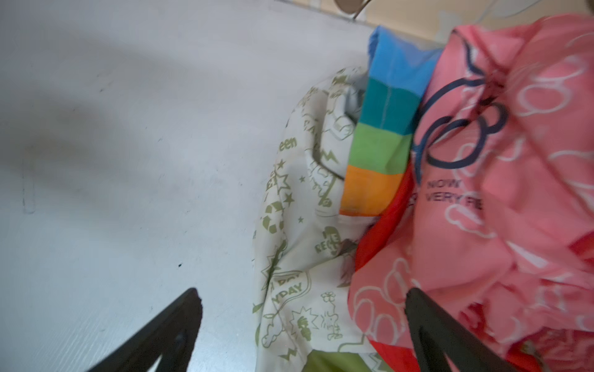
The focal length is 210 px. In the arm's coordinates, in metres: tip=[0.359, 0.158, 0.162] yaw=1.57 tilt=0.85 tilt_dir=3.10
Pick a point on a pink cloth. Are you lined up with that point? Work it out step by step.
Pink cloth: pixel (485, 247)
Going straight down, the gripper lands at: (294, 285)
Offset right in the picture ≈ 0.125 m
Offset up in the picture ≈ 0.025 m
Picture right, in the arm's axes = (cos(yaw), sin(yaw)) = (cos(1.57), sin(1.57)) = (0.001, 1.000)
Picture up, in the arm's axes = (-sin(yaw), cos(yaw)) = (-1.000, 0.001)
Move = offset right × picture right + offset up × picture up = 0.125 × (0.001, 1.000) + 0.025 × (-1.000, 0.001) = (-0.025, 0.125) m
New position = tip + move = (0.359, 0.158) + (-0.025, 0.125) = (0.334, 0.283) m
Distance to move = √((-0.025)² + 0.125²) = 0.127 m
Lined up (within 0.02 m)? 0.127 ≥ 0.02, so no
